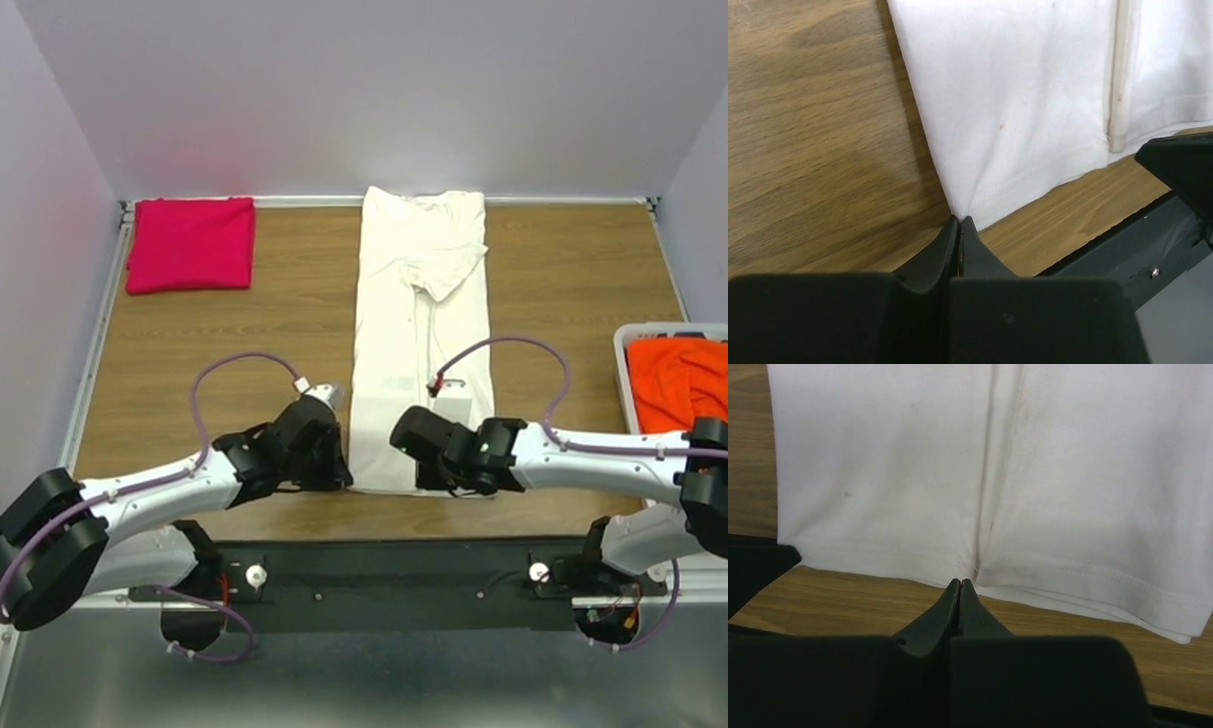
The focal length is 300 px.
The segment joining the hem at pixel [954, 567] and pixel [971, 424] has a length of eight centimetres.
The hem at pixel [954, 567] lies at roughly eighteen centimetres from the camera.
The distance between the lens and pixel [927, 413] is fifteen centimetres.
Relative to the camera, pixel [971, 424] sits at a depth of fifteen centimetres.
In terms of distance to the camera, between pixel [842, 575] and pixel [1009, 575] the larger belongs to pixel [842, 575].
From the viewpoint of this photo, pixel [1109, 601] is sixteen centimetres away.
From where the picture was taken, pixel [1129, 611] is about sixteen centimetres away.
